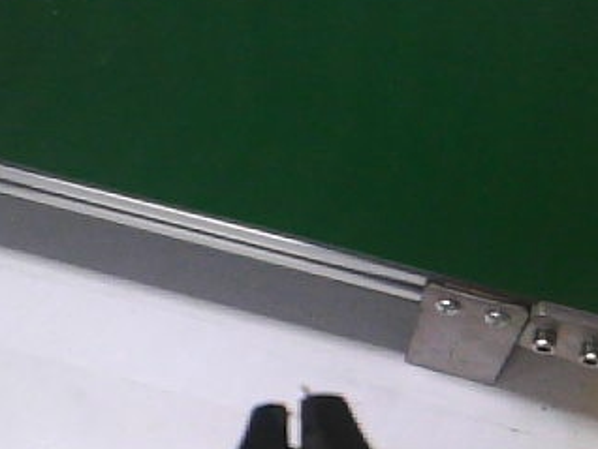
What distance separates pixel [279, 284] from the camera (inches)? 14.5 in.
How far is pixel [578, 2] from where the picture was taken (inches)? 13.6 in.
Where along the depth axis is pixel [587, 121], counting from the camera (inches)? 12.6 in.
How far from the camera would you say pixel [559, 410] is (inches)? 13.5 in.
Work out how far pixel [228, 47] is from the camera's viewpoint. I need it in inches. 13.2 in.
distance pixel [228, 47] and pixel [279, 284]
I need it in inches. 3.8 in.
depth from camera for pixel [350, 124]
I need it in inches. 12.6 in.
Tell me the distance from the viewpoint to pixel [117, 27]. I need it in inches. 13.3 in.
